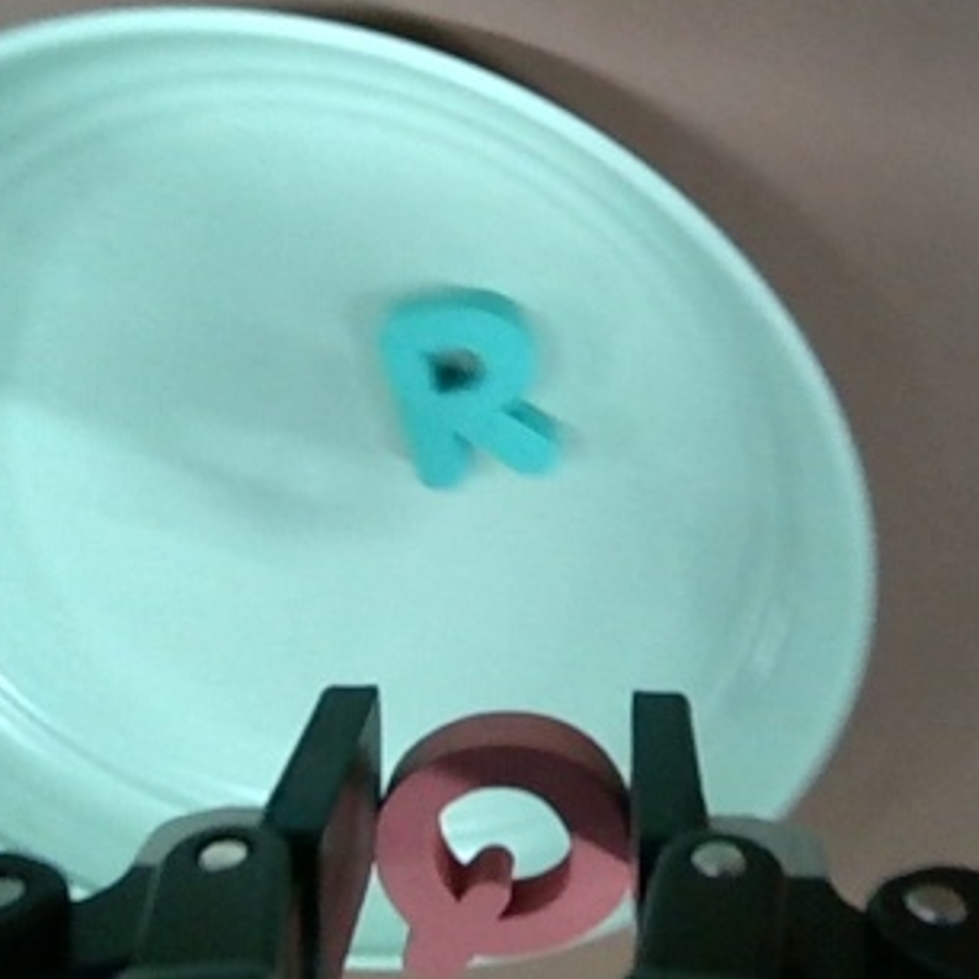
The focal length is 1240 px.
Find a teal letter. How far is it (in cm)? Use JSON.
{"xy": [459, 347], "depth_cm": 20.8}
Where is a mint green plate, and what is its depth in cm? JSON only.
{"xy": [68, 491], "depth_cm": 23.8}
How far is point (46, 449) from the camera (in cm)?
23.4
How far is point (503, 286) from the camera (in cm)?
20.8
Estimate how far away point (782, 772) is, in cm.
22.4
